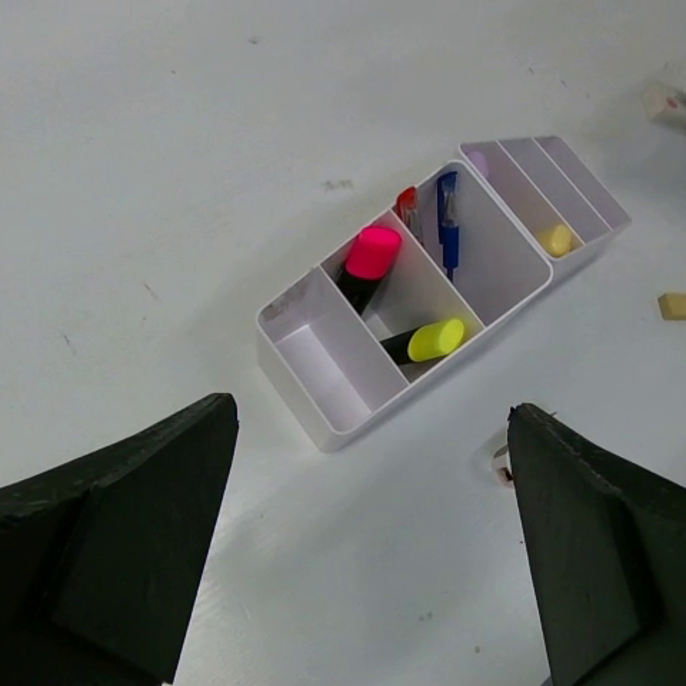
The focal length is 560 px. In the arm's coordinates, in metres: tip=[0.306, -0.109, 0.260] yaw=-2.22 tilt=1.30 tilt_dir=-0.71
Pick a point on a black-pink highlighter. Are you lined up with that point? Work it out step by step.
Black-pink highlighter: at (369, 257)
Where the gripper would land if lowered vertically: (303, 519)
Error right in the picture ≈ 0.023 m
Error up in the picture ≈ 0.144 m
Picture right, in the arm's axes = (cos(yaw), sin(yaw)) = (cos(-2.22), sin(-2.22)) = (-0.605, -0.797)
Picture up, in the arm's axes = (-sin(yaw), cos(yaw)) = (0.797, -0.605)
Move = error right · picture right + error up · picture up = 0.023 · (-0.605, -0.797) + 0.144 · (0.797, -0.605) = (0.101, -0.105) m
New position = tip + move = (0.306, -0.109) + (0.101, -0.105) = (0.407, -0.214) m
Distance to move = √(0.101² + (-0.105)²) = 0.146 m
Lined up (within 0.02 m)? 0.146 ≥ 0.02, so no
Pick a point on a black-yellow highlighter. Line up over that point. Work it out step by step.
Black-yellow highlighter: at (432, 340)
Where the gripper would land if lowered vertically: (303, 519)
Error right in the picture ≈ 0.062 m
Error up in the picture ≈ 0.092 m
Picture right, in the arm's axes = (cos(yaw), sin(yaw)) = (cos(-2.22), sin(-2.22)) = (-0.605, -0.797)
Picture up, in the arm's axes = (-sin(yaw), cos(yaw)) = (0.797, -0.605)
Move = error right · picture right + error up · picture up = 0.062 · (-0.605, -0.797) + 0.092 · (0.797, -0.605) = (0.036, -0.105) m
New position = tip + move = (0.306, -0.109) + (0.036, -0.105) = (0.342, -0.214) m
Distance to move = √(0.036² + (-0.105)²) = 0.111 m
Lined up already (within 0.02 m)? 0.111 ≥ 0.02, so no
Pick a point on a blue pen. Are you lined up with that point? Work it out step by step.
Blue pen: at (446, 229)
Where the gripper would land if lowered vertically: (303, 519)
Error right in the picture ≈ 0.072 m
Error up in the picture ≈ 0.170 m
Picture right, in the arm's axes = (cos(yaw), sin(yaw)) = (cos(-2.22), sin(-2.22)) = (-0.605, -0.797)
Picture up, in the arm's axes = (-sin(yaw), cos(yaw)) = (0.797, -0.605)
Move = error right · picture right + error up · picture up = 0.072 · (-0.605, -0.797) + 0.170 · (0.797, -0.605) = (0.092, -0.160) m
New position = tip + move = (0.306, -0.109) + (0.092, -0.160) = (0.398, -0.269) m
Distance to move = √(0.092² + (-0.160)²) = 0.185 m
Lined up (within 0.02 m)? 0.185 ≥ 0.02, so no
